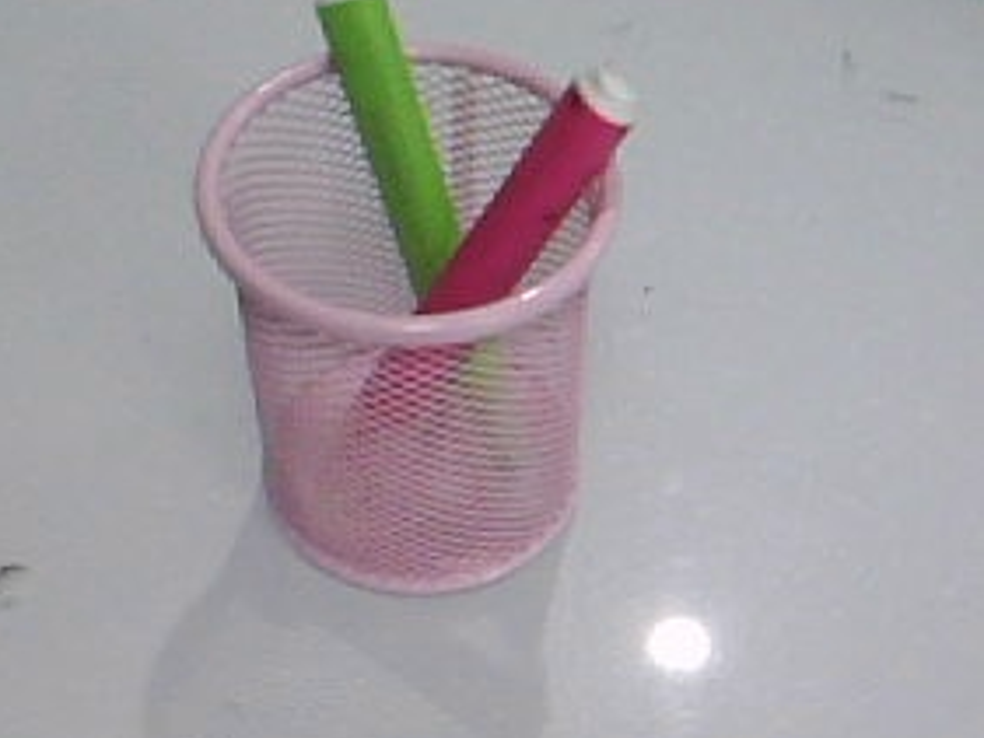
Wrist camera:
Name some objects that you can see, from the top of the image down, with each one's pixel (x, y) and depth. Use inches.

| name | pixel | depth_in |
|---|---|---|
| dark pink marker | [586, 124] | 13.9 |
| pink mesh pen holder | [404, 449] | 14.8 |

